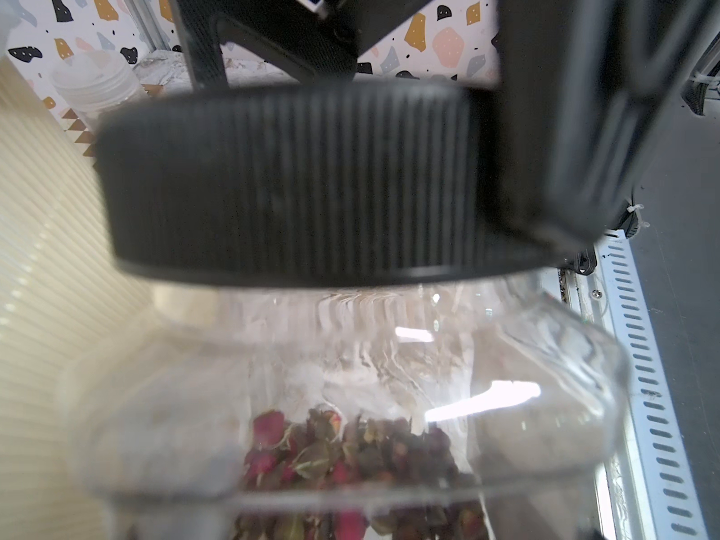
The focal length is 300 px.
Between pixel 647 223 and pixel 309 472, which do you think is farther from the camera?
pixel 647 223

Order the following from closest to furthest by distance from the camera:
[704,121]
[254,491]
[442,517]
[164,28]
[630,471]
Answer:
[442,517] < [254,491] < [630,471] < [704,121] < [164,28]

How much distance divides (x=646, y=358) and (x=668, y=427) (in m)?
0.061

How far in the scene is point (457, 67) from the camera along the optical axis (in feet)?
1.898

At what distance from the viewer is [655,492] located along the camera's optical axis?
243mm

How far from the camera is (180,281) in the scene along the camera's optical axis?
0.163 ft

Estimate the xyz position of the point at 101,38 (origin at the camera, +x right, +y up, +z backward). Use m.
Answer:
(-0.463, 0.388, -0.566)

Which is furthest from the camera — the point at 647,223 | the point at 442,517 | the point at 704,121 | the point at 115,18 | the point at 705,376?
the point at 115,18

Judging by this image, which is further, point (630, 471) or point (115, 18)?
point (115, 18)

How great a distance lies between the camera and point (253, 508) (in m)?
0.066

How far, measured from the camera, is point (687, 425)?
269mm

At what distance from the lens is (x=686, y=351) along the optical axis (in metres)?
0.304

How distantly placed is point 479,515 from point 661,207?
19.30 inches

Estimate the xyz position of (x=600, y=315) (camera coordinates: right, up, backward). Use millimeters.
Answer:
(263, -47, -326)

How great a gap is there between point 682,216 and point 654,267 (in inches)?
4.28

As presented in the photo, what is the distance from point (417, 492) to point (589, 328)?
0.301 meters

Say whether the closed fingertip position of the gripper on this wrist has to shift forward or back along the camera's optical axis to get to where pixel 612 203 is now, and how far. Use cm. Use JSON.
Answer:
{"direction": "back", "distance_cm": 4.2}

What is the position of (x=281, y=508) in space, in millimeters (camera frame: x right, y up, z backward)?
(-19, -53, -71)

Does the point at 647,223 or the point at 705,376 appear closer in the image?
the point at 705,376

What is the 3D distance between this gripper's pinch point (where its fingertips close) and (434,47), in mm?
650

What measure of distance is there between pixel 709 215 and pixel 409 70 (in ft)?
1.672

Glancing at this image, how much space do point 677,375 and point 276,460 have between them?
0.396 meters

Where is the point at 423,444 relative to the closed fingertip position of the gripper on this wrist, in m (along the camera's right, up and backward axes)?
(0.021, -0.003, -0.010)

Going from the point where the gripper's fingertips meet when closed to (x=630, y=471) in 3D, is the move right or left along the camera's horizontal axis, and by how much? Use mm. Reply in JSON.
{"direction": "right", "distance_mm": 231}

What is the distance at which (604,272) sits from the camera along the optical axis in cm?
35.5

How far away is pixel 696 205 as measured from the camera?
40.9 cm

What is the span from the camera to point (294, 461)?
0.082 meters
